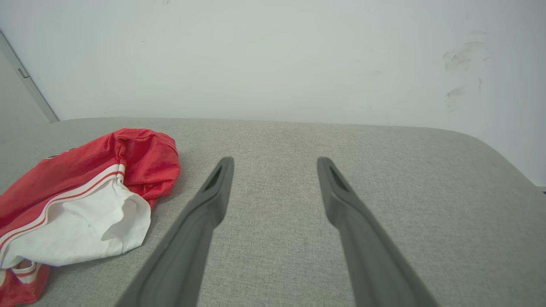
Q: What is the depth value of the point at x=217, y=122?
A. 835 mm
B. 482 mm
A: B
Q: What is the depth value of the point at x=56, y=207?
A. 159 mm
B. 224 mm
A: B
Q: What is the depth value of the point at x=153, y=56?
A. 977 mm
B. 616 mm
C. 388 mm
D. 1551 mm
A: B
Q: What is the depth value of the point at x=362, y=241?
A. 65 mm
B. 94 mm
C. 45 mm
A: A
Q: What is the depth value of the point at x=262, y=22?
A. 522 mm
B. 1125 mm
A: A
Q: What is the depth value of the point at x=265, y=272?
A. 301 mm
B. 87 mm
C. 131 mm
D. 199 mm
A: D
